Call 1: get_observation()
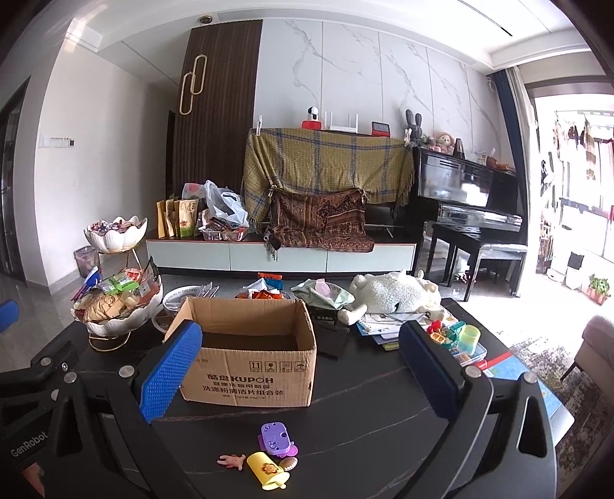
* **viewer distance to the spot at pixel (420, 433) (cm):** 28
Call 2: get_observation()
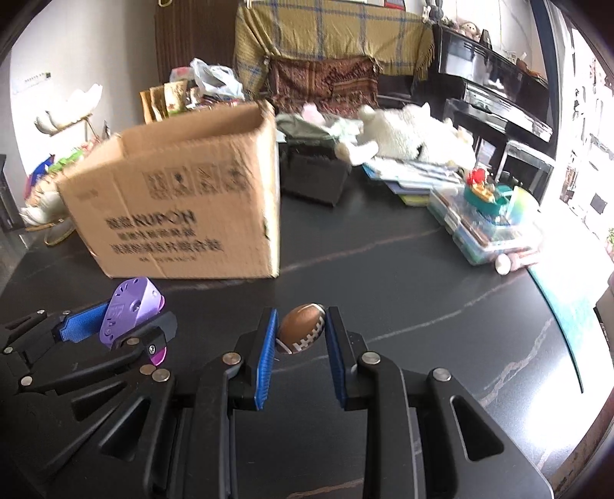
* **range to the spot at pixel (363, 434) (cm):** 13
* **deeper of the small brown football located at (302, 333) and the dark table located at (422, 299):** dark table
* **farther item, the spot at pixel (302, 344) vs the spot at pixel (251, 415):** spot at pixel (251, 415)
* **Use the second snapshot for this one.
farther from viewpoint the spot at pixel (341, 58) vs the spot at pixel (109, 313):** spot at pixel (341, 58)
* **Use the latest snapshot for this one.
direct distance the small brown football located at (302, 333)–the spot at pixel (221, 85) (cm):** 153
